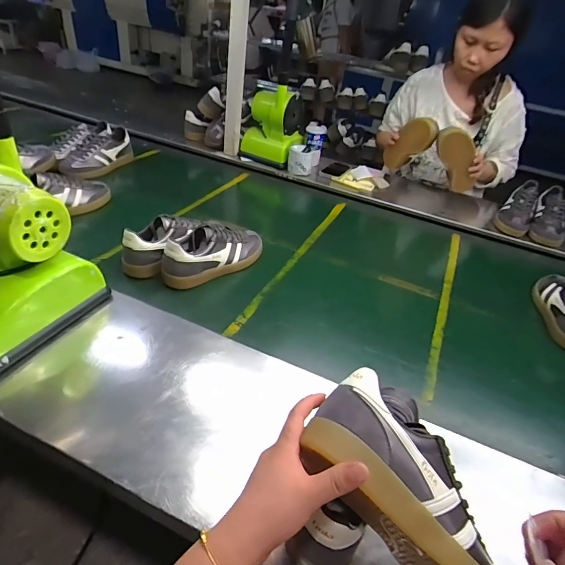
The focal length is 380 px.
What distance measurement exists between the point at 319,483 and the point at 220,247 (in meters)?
0.584

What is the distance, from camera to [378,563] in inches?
16.09

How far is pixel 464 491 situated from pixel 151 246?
68.5cm

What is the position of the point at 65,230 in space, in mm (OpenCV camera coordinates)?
(-323, -78, 568)

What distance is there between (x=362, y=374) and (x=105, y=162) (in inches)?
42.70

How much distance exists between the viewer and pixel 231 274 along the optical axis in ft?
2.729

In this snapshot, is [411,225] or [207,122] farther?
[207,122]

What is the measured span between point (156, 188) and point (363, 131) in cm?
112.3

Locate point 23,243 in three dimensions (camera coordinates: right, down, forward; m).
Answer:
(-0.352, -0.052, 0.517)

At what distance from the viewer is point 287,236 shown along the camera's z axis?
3.493 feet

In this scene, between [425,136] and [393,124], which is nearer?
[425,136]

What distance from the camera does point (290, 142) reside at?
4.097 feet

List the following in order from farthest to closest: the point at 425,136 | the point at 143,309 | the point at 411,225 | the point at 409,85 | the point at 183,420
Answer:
the point at 409,85 > the point at 411,225 > the point at 425,136 > the point at 143,309 > the point at 183,420

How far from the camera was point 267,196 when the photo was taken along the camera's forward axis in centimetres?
141.6

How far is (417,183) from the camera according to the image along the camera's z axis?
137.7 cm

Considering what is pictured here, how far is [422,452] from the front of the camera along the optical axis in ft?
1.105

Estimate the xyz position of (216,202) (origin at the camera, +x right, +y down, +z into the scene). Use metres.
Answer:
(-0.259, -0.315, 1.495)

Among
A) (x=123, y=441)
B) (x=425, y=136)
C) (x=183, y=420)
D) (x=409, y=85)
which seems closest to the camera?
(x=123, y=441)

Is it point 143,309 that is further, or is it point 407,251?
point 407,251

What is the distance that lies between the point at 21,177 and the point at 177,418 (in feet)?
1.374

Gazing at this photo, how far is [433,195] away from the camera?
1.357 meters

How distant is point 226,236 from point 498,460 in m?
0.611

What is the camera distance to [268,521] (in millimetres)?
278
